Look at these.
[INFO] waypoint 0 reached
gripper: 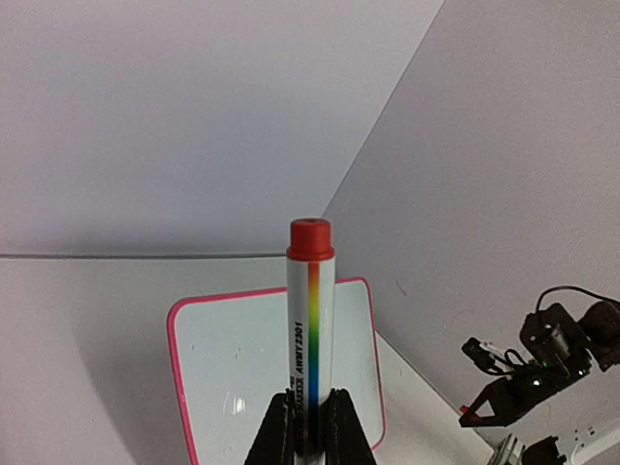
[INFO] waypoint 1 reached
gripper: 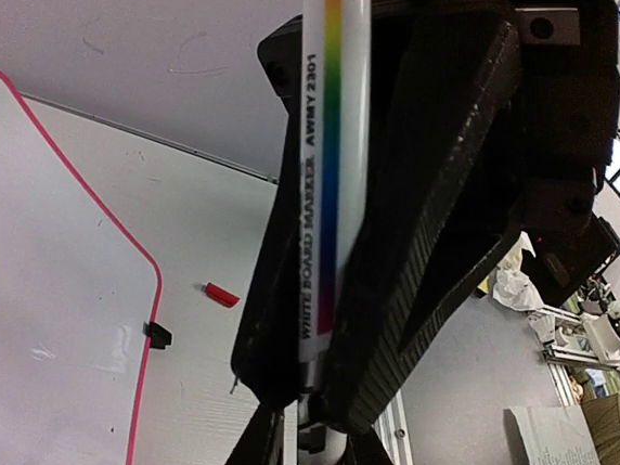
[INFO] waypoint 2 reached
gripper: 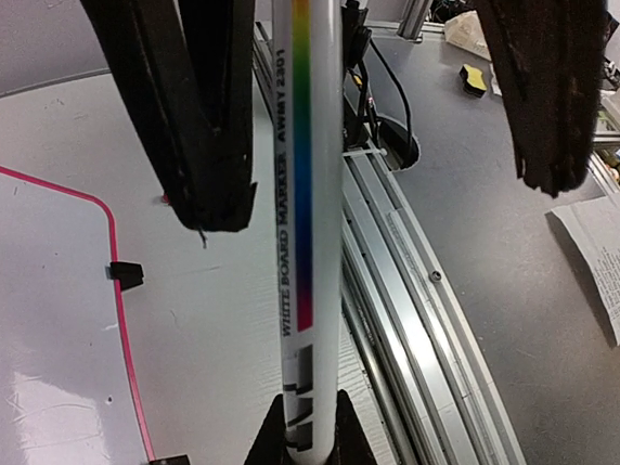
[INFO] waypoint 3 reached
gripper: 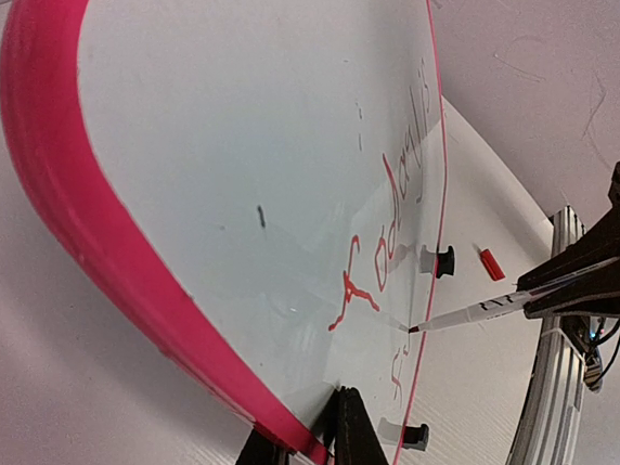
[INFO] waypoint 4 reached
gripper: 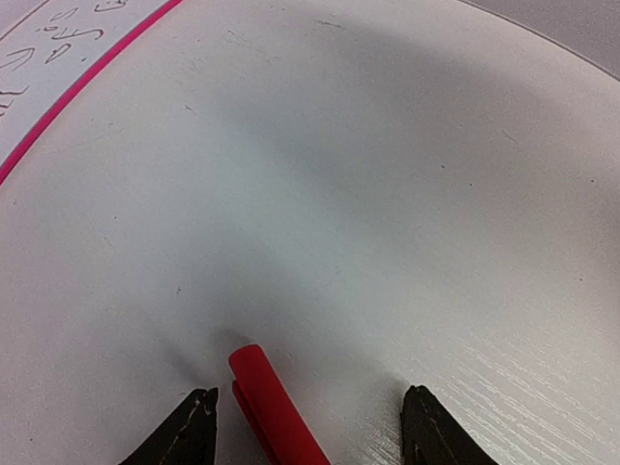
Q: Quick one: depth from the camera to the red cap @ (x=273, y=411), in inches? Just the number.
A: 3.7
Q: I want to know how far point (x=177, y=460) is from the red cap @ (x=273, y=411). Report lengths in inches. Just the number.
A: 1.4
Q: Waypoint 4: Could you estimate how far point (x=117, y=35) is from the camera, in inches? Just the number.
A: 8.9
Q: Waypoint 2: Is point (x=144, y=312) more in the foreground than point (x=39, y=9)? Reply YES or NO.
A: YES
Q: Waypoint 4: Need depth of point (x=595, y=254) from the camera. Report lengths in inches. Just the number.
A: 4.5
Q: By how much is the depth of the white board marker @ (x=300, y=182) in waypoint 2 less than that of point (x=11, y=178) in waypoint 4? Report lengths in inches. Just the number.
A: 4.4
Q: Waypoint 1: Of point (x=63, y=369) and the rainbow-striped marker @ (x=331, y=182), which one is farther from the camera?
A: point (x=63, y=369)
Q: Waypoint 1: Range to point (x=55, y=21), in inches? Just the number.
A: 17.1
